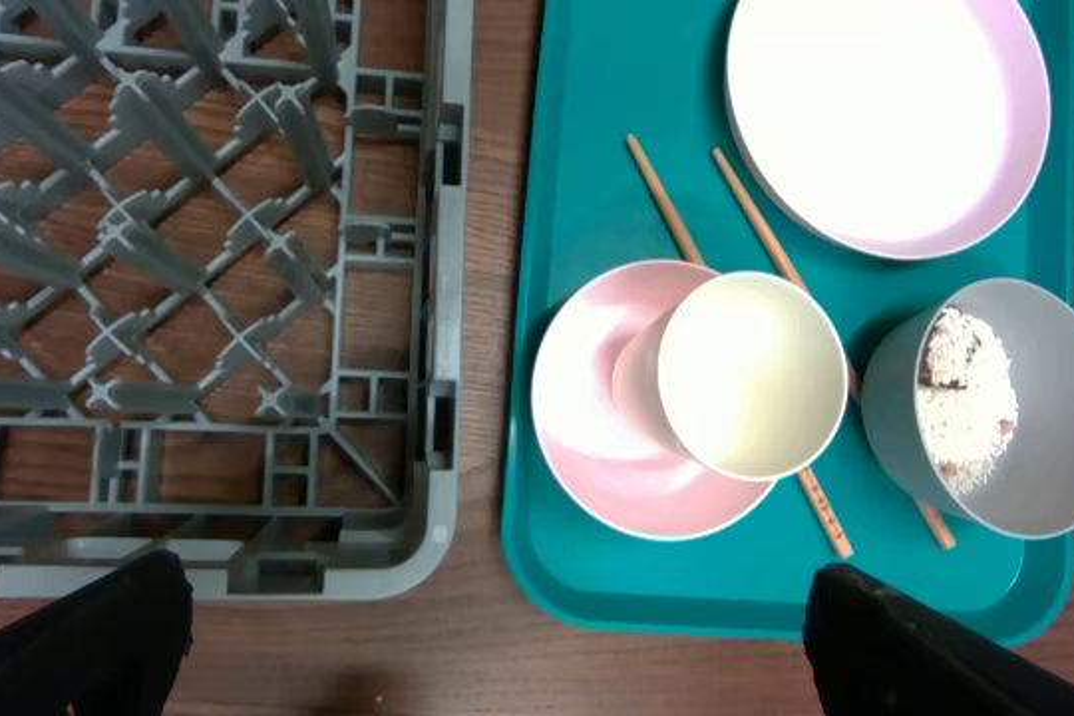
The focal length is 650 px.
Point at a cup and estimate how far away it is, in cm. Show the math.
Pixel: (752, 374)
Edges: (752, 273), (752, 480)
Span in pixels = 480 − 273 = 207 px
Real span ≈ 7.6 cm
Depth = focal length × real span ÷ span in pixels = 650 × 7.6 ÷ 207 = 23.9 cm
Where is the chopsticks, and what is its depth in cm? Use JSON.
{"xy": [661, 199], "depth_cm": 32.7}
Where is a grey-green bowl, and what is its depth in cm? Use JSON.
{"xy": [997, 428], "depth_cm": 33.5}
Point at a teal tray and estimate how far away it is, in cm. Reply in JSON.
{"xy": [579, 239], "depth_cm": 32.4}
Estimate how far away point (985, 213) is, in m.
0.344
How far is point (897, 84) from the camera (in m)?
0.353
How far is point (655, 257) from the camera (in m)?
0.329
